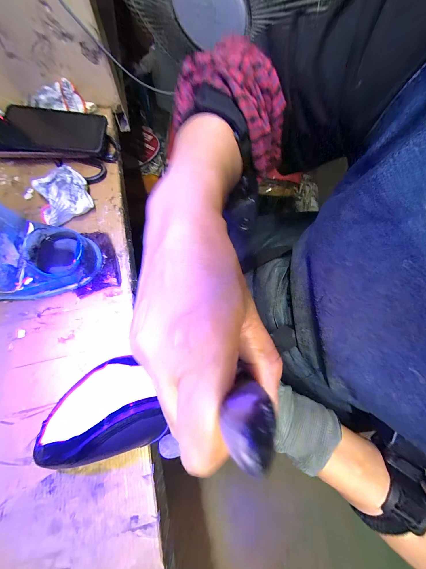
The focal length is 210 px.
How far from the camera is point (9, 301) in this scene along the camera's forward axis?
293 millimetres

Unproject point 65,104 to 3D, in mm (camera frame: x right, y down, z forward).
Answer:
(-257, -314, 363)

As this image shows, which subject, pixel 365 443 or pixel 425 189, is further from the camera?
pixel 365 443

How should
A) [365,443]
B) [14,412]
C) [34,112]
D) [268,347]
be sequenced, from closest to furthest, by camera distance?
[268,347], [365,443], [14,412], [34,112]

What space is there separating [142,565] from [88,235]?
1.354 feet

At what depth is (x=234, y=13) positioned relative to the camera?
298 mm

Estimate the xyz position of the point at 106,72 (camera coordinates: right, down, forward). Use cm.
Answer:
(-17.9, -35.7, 35.1)

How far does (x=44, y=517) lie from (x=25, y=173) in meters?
0.48

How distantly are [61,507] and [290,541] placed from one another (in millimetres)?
1460

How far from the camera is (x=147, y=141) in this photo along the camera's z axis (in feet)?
2.52

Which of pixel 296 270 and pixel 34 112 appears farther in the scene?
pixel 34 112

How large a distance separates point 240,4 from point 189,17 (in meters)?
0.09

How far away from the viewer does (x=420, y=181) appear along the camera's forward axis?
140mm

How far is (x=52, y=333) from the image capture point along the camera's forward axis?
287mm

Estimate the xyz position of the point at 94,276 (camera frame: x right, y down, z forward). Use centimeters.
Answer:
(-17.1, -1.1, 30.2)

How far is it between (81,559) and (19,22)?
679 mm

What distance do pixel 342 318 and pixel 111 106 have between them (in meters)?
0.54

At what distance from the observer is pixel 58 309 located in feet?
0.97

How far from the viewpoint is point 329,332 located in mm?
207

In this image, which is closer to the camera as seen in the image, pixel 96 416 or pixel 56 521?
pixel 96 416

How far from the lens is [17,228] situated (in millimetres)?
268

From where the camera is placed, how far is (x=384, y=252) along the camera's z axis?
0.544 ft

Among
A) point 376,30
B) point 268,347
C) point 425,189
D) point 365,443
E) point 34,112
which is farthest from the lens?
point 34,112
